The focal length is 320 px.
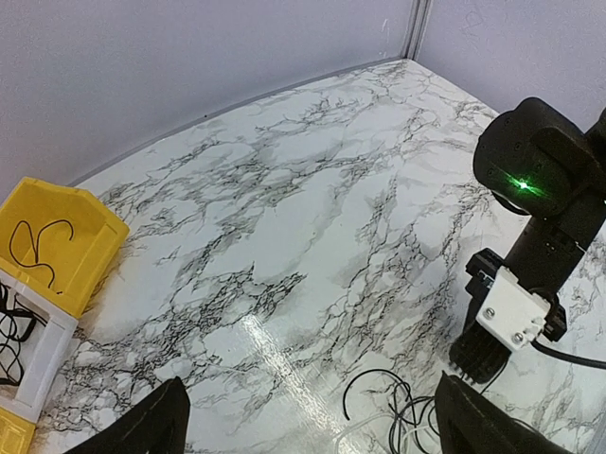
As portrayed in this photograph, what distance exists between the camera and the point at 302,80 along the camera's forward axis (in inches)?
23.26

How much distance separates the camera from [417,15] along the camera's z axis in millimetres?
620

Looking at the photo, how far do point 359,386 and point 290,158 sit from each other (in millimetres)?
306

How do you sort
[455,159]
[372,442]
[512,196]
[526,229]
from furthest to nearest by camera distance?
[455,159]
[372,442]
[526,229]
[512,196]

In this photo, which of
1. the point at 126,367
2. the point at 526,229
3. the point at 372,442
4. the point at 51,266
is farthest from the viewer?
the point at 51,266

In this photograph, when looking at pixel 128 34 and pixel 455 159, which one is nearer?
pixel 128 34

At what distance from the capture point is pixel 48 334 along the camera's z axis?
230 mm

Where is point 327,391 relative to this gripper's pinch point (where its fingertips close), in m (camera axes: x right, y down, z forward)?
(0.015, 0.090, 0.173)

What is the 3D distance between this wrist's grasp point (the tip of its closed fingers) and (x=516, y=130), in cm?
19.0

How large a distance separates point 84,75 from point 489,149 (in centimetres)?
47.7

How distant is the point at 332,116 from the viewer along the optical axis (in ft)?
1.641

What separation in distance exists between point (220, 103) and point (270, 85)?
0.105 meters

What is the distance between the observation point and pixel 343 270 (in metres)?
0.339

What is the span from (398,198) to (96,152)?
1.508 feet

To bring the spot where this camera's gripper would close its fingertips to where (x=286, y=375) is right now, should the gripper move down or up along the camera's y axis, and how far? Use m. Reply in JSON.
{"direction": "down", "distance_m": 0.077}

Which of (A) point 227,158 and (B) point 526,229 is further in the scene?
(A) point 227,158

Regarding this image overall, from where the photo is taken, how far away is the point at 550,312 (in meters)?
0.190

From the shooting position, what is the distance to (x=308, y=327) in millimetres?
301

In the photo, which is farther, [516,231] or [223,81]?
[223,81]

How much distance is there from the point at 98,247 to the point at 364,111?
451 millimetres

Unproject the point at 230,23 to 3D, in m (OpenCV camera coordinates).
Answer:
(-0.122, -0.327, 0.413)

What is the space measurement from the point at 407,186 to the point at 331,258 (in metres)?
0.157

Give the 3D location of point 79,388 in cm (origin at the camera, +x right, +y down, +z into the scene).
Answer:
(-23.6, 15.9, 24.2)

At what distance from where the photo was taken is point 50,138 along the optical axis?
347mm

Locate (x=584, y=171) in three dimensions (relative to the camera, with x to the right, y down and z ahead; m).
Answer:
(0.177, -0.040, 0.149)

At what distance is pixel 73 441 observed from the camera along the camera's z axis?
210mm

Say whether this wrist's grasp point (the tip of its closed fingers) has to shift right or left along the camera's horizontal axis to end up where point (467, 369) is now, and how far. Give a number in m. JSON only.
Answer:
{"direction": "right", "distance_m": 0.096}
